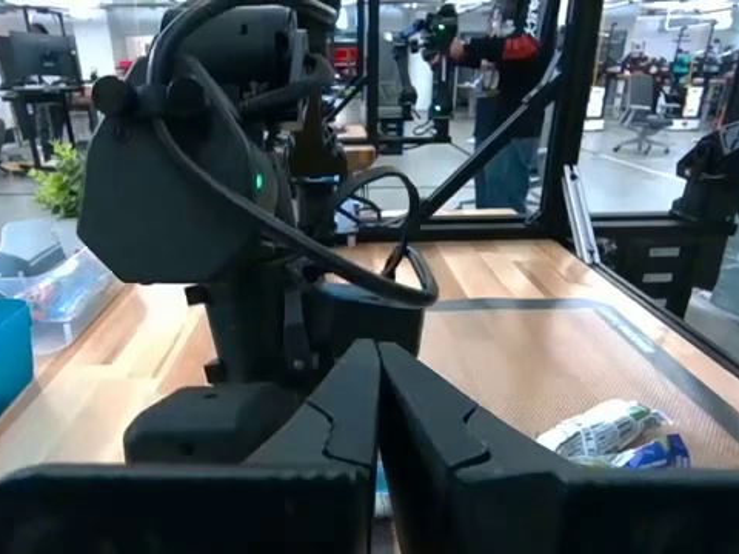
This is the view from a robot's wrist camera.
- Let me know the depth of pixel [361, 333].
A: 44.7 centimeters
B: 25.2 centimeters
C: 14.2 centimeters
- B
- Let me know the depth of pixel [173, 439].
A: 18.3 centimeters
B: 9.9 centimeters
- A
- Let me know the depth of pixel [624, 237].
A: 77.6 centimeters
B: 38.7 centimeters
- A
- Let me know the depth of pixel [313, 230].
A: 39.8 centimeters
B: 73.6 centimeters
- B
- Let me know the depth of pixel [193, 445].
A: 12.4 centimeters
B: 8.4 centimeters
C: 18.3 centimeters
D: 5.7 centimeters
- C
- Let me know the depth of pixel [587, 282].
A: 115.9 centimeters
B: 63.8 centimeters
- B
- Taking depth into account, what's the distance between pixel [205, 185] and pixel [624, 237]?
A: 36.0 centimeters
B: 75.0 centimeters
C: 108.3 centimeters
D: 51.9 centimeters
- B
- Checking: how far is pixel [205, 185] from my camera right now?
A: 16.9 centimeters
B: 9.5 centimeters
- A
